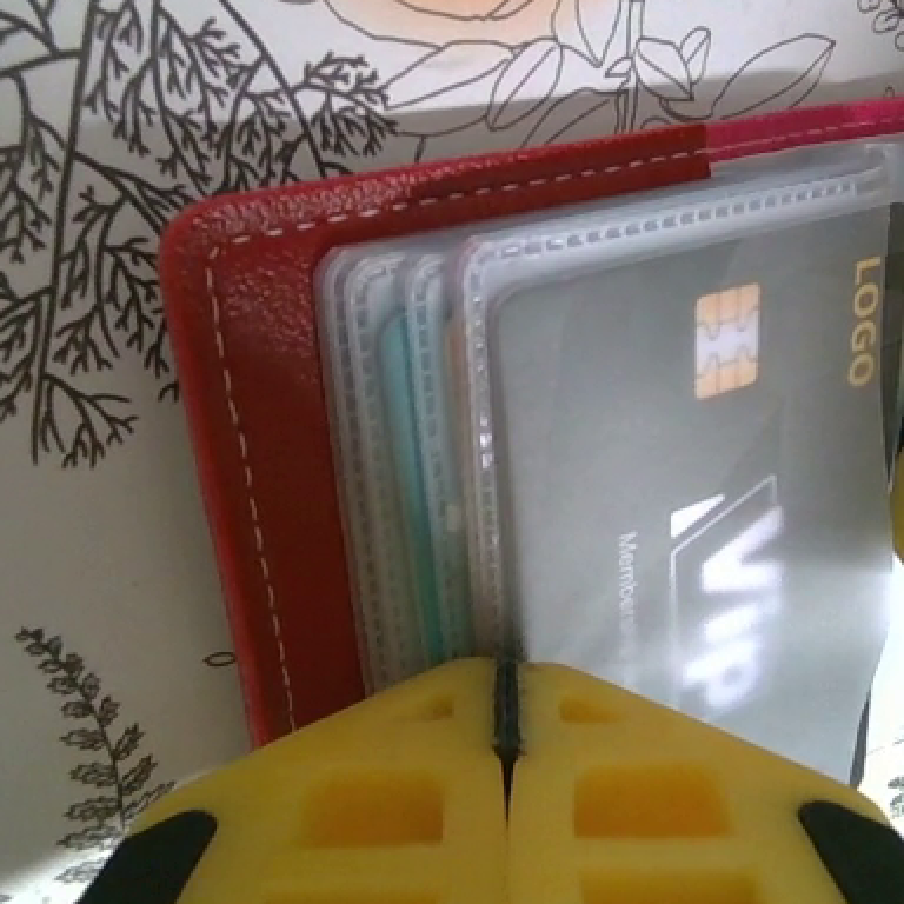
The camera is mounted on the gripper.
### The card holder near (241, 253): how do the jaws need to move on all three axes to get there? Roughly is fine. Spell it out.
left two centimetres, up five centimetres, forward zero centimetres

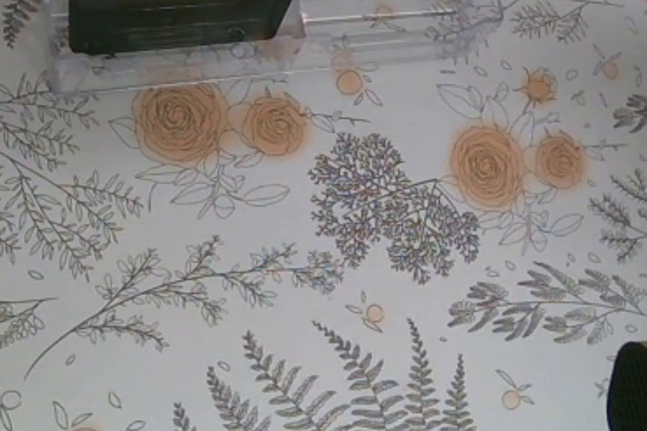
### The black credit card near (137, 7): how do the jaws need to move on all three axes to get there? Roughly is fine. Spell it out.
left five centimetres, up zero centimetres, forward eighteen centimetres

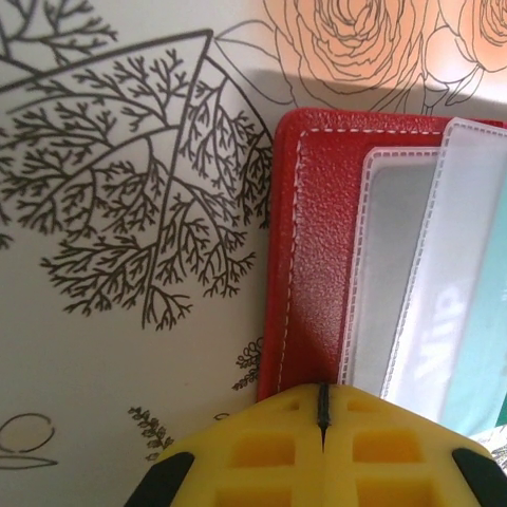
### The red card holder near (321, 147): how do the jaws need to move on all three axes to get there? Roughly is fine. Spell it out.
left zero centimetres, up six centimetres, back zero centimetres

